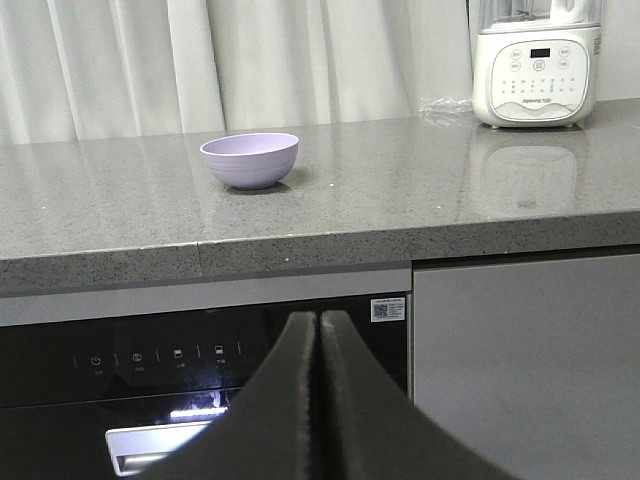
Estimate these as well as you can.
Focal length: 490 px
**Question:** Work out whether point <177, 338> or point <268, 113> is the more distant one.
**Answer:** point <268, 113>

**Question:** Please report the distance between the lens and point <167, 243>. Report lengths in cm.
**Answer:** 52 cm

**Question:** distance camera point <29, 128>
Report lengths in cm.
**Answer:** 110 cm

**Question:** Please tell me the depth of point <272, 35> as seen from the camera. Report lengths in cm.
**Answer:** 106 cm

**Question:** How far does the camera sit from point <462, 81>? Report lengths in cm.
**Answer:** 110 cm

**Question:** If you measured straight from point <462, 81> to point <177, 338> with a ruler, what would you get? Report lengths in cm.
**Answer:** 84 cm

